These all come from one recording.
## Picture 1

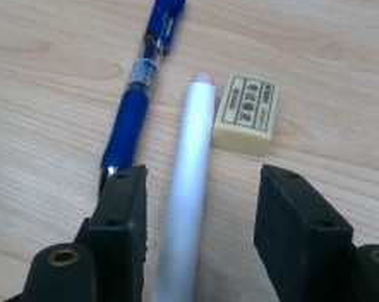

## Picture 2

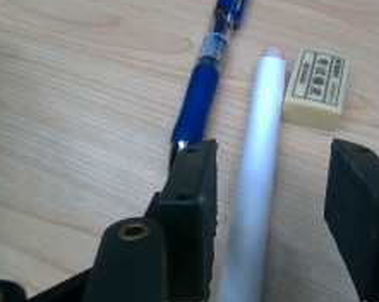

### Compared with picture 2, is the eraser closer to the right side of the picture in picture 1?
no

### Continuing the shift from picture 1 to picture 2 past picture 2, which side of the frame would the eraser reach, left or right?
right

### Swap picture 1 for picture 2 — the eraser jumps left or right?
right

